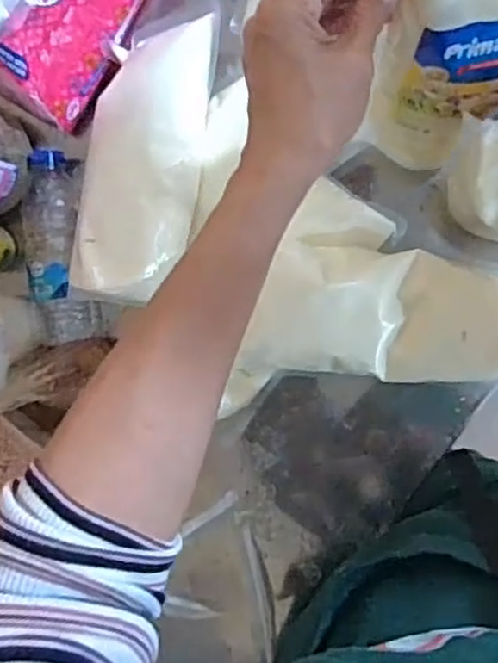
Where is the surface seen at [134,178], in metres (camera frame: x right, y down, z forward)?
(-0.094, -0.129, 0.562)

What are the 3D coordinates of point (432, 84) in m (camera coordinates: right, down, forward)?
(0.113, -0.152, 0.394)

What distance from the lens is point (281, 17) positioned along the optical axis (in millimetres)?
303

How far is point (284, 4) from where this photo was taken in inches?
11.89

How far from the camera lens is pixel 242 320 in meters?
0.324

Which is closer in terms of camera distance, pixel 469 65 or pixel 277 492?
pixel 469 65

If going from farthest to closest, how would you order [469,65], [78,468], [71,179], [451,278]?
[71,179] → [451,278] → [469,65] → [78,468]

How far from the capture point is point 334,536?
637 millimetres

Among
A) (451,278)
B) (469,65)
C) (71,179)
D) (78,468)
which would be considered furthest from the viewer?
(71,179)

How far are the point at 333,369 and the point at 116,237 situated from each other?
21.5cm

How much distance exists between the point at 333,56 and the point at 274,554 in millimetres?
476

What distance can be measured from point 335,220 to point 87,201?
8.45 inches

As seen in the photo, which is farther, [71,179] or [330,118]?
[71,179]

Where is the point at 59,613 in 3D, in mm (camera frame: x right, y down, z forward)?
(-73, 109, 284)

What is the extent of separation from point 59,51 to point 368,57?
377 millimetres

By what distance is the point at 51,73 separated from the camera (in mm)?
598

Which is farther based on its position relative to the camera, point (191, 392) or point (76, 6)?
point (76, 6)

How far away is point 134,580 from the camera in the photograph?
0.302m

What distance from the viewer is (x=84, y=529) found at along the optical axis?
0.287 metres

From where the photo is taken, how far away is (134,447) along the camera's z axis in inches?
11.86

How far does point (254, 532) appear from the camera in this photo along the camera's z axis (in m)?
0.646

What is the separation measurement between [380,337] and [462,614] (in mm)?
226

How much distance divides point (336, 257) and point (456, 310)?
110mm
